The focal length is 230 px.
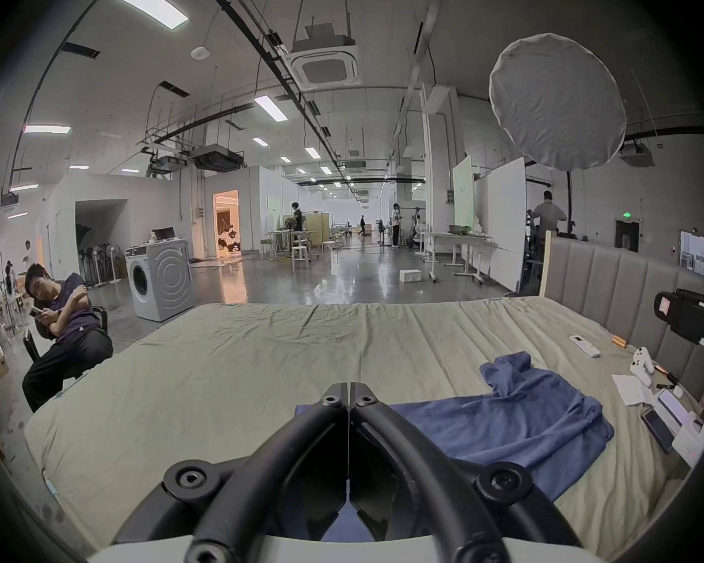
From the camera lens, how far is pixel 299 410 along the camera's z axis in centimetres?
41.8

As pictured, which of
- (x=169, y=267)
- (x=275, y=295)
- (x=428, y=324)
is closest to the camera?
(x=428, y=324)

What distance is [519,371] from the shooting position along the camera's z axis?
46.2 centimetres

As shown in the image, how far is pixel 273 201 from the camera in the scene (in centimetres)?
710.0

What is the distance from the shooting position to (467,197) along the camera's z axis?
3.689 metres

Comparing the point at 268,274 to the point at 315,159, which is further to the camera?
the point at 315,159

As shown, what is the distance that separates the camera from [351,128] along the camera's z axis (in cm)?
666.7

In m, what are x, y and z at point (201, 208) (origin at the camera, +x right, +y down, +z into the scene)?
(-5.020, -2.453, 6.284)

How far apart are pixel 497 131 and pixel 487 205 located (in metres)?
5.010

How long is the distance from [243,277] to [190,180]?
4.540 meters

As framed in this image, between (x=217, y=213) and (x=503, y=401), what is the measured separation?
8411mm

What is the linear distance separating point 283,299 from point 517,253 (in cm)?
309.7

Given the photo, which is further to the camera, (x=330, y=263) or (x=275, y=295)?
(x=330, y=263)

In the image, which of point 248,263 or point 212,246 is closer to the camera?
point 248,263

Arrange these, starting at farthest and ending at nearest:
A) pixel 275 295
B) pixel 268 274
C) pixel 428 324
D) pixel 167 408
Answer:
pixel 268 274, pixel 275 295, pixel 428 324, pixel 167 408

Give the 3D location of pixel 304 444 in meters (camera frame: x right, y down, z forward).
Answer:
(-0.016, 0.054, 0.062)

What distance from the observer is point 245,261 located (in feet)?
19.439

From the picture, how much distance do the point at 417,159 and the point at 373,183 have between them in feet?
5.747

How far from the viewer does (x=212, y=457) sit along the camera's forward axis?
0.272 metres

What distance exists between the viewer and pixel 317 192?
7.279 meters

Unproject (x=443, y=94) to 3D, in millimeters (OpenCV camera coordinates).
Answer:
(1717, -3481, 3077)

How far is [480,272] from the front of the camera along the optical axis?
3.704 meters

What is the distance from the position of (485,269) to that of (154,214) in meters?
8.600
